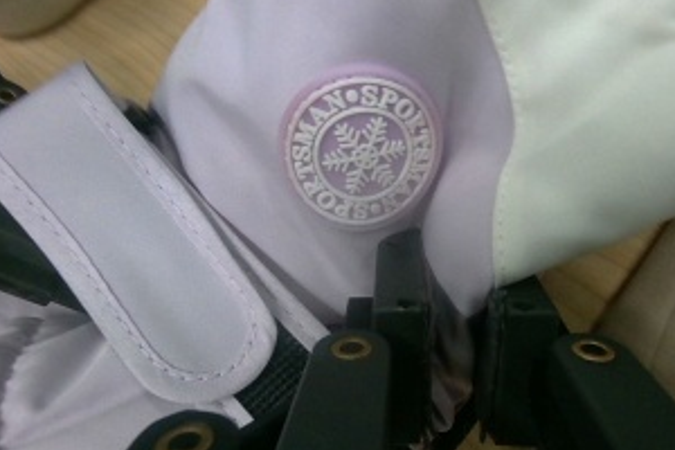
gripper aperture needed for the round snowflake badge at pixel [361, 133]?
1.0 in
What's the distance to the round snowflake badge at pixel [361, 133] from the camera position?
3.1 in
